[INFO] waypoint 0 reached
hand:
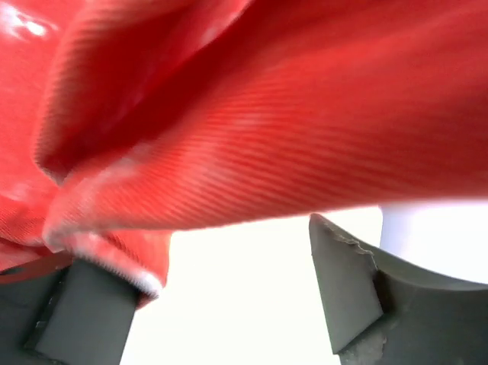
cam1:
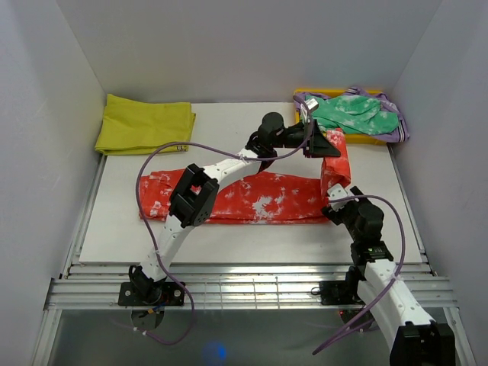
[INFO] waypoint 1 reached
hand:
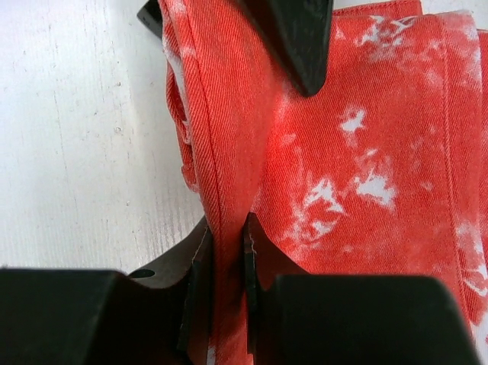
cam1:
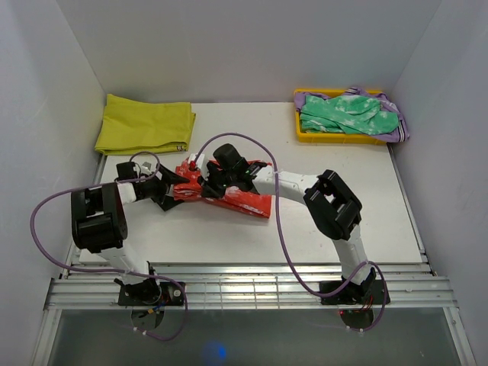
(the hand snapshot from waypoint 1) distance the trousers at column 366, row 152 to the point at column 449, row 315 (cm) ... 13.3
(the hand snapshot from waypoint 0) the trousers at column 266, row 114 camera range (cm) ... 7.1
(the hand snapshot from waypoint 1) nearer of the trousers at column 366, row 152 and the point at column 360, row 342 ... point at column 360, row 342
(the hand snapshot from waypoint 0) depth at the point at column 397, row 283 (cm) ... 6.6
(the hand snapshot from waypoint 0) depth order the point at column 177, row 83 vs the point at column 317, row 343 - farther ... point at column 317, row 343
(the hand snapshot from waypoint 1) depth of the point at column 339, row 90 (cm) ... 15.5
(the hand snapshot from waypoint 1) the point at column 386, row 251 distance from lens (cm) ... 15.8
